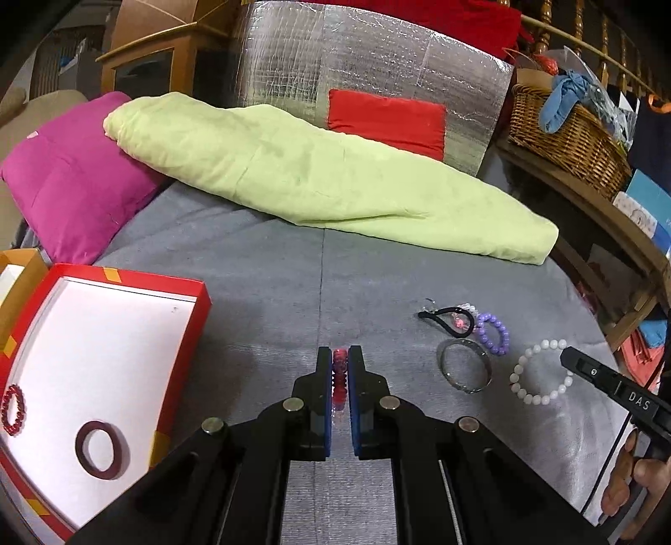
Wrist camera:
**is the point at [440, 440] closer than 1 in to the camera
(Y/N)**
N.

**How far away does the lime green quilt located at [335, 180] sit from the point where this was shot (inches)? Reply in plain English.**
Estimated at 14.2 in.

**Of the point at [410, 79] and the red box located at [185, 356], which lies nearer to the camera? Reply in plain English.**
The red box located at [185, 356] is in front.

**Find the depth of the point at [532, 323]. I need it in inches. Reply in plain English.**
It's about 12.0 in away.

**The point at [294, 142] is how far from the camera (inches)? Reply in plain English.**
It's 15.3 in away.

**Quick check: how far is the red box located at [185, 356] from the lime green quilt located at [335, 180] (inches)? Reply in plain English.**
roughly 12.1 in

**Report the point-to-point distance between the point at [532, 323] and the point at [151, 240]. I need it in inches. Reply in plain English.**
I'd say 22.0 in.

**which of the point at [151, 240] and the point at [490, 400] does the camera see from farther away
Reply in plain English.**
The point at [151, 240], by depth.

